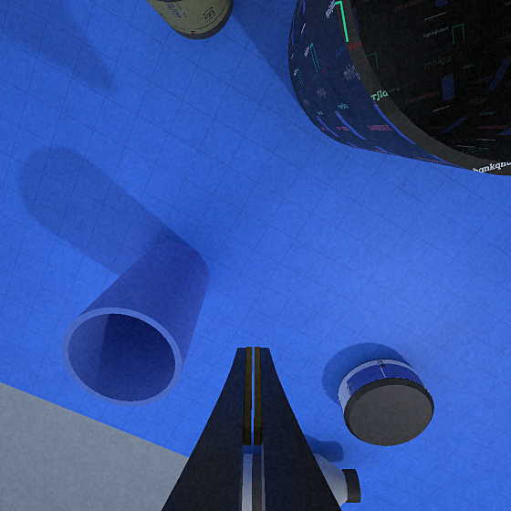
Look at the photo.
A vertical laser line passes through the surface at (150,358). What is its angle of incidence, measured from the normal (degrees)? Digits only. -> 89
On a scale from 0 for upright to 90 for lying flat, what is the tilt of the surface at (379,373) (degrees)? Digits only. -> 0
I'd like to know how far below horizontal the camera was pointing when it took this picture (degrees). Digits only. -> 69
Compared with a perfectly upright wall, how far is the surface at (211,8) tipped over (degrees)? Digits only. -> 0
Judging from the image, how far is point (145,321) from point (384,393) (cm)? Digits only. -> 23.4
